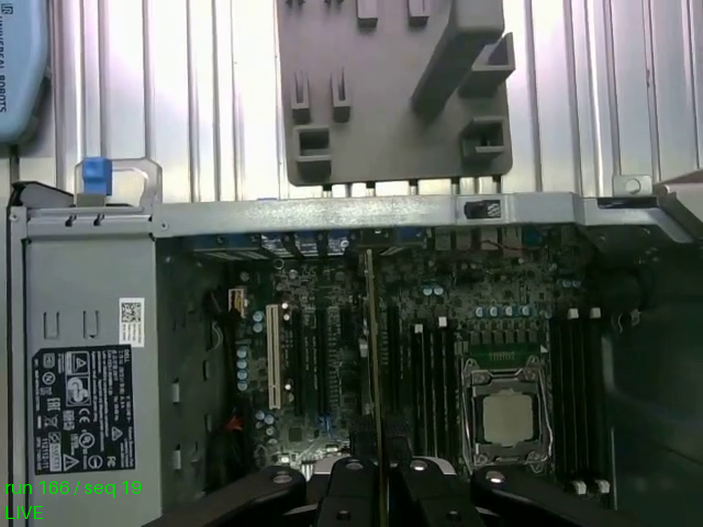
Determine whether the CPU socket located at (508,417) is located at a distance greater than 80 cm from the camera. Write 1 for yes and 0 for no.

0

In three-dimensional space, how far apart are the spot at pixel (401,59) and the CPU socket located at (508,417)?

33.2 cm.

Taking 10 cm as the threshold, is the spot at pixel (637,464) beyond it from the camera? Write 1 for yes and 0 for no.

1

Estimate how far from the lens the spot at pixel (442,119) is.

39.7 cm.

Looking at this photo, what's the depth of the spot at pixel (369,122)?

39.4 cm.

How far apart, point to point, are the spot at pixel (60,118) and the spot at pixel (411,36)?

32.6 cm.

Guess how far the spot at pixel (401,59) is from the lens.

39.6 cm.

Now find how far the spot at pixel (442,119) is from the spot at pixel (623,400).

28.9 cm.

